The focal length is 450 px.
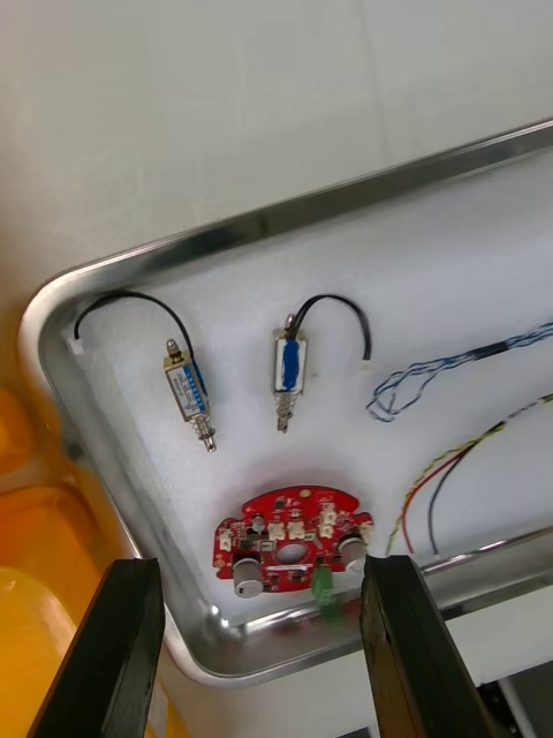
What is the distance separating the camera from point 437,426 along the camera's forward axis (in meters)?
0.257

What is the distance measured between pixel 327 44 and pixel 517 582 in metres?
0.310

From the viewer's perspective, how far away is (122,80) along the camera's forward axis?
0.616 ft

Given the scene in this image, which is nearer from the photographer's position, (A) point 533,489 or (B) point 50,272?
(B) point 50,272

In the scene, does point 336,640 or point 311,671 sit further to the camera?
point 311,671

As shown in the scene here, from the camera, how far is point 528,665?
0.347 m

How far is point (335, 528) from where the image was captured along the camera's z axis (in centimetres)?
25.8

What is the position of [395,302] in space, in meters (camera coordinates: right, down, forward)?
(0.067, -0.028, 0.232)

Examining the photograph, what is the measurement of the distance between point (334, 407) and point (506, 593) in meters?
0.161

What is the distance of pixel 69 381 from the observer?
0.677ft

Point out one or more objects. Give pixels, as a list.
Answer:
- black cable (365, 328)

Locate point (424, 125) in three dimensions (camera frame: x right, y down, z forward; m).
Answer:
(0.074, -0.108, 0.209)

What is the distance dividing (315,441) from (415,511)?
3.29 inches

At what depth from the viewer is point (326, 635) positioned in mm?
271

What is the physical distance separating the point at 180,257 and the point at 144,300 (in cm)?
3.9

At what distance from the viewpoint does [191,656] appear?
251 mm

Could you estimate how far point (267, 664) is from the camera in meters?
0.266
